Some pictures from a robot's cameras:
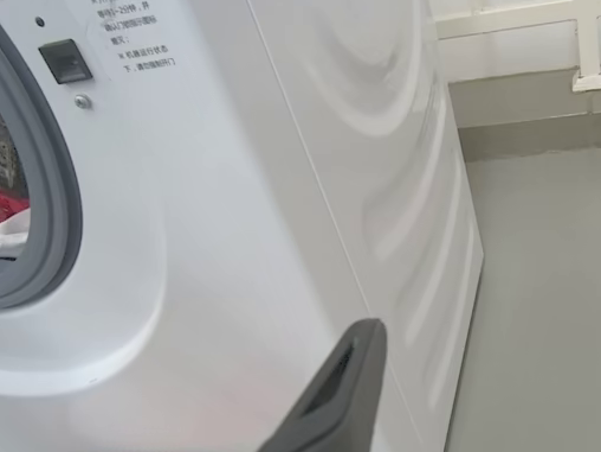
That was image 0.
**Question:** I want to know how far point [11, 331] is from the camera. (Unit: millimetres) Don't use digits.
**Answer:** five hundred eighty-five millimetres

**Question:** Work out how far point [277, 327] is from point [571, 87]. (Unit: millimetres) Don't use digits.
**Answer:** nine hundred thirty-three millimetres

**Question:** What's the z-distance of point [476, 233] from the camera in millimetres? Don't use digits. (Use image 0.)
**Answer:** eight hundred twenty-five millimetres

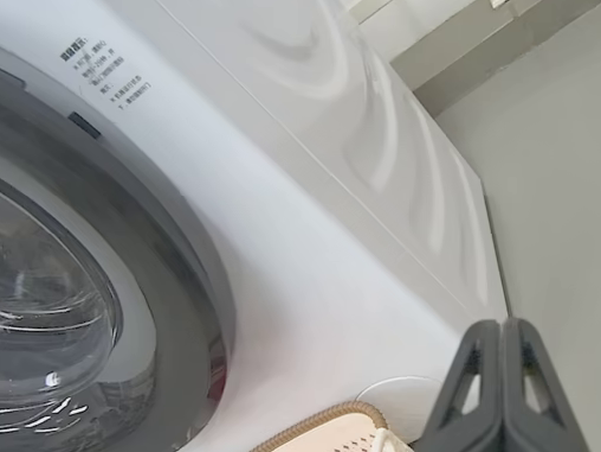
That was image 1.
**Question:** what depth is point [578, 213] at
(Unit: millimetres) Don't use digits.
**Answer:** seven hundred nineteen millimetres

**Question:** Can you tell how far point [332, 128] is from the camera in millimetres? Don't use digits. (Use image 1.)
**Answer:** five hundred seventy-two millimetres

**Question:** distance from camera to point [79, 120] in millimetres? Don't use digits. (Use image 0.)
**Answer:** four hundred ten millimetres

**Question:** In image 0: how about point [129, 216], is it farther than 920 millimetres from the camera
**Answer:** no

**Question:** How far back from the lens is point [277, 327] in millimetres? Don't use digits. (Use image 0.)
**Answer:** four hundred thirty-one millimetres

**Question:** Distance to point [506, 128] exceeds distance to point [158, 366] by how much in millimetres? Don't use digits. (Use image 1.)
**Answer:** four hundred twenty-four millimetres

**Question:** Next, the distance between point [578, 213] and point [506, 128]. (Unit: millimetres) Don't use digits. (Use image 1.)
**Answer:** three hundred twenty-two millimetres

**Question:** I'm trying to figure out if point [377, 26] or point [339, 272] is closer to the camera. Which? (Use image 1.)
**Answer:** point [339, 272]

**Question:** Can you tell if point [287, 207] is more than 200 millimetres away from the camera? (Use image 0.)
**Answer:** yes

